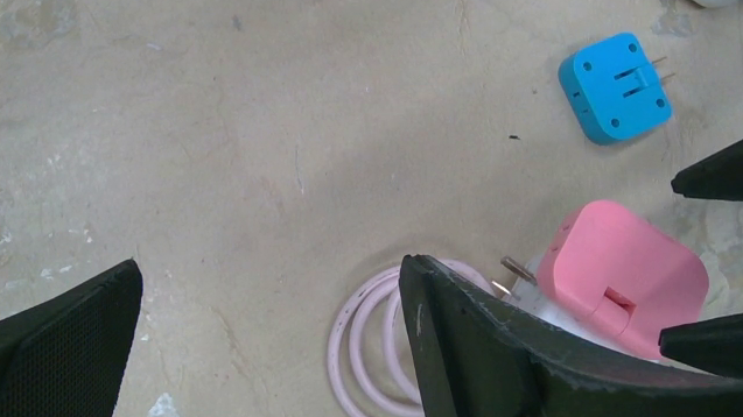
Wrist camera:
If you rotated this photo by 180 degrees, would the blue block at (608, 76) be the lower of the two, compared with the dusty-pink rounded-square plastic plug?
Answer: Yes
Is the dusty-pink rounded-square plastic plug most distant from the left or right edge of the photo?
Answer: Left
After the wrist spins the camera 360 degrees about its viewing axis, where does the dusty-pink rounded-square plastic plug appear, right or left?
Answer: Right
